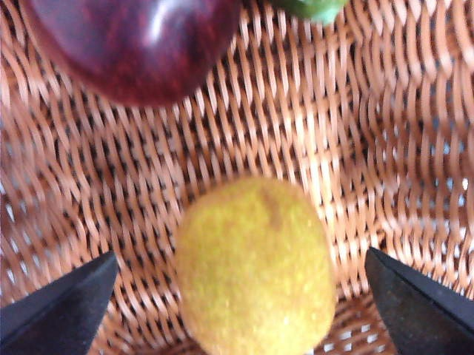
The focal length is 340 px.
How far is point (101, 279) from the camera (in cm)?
11.0
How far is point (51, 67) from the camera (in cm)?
13.7
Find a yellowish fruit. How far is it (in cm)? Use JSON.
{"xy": [255, 266], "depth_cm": 10.7}
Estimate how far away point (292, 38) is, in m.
0.141
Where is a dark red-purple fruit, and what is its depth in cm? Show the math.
Position in the image: (133, 44)
Opposite edges: (47, 53), (222, 53)
Apparent size = 222 - 47 = 175 px
Real size ~ 4.8 cm
Distance from the camera = focal length * real size / apparent size = 340 * 4.8 / 175 = 9.3 cm
